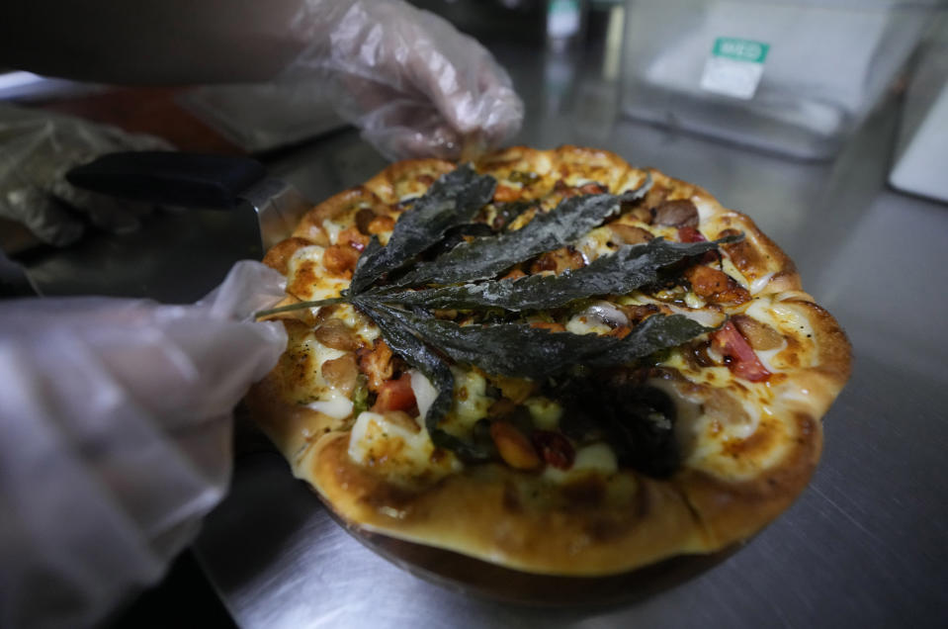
**How far away does the tomato slice at pixel (738,354) sit from the point where this was shot in millimeters?**
253 mm.

**Give me the range from the camera to the pizza pan. [millimeters]**
209 mm.

**Between the fried cannabis leaf at pixel (479,288) and the point at (403,498), which is at greater depth?**
The fried cannabis leaf at pixel (479,288).

**Estimate the camera's range to the point at (500,496). [millimeters]**
207 mm.

**How much distance separates the camera from the point at (735,261) in millimeters?**
301 mm.

**How far away from the viewer does the point at (1,345) sit in millimeters?**
153 mm.

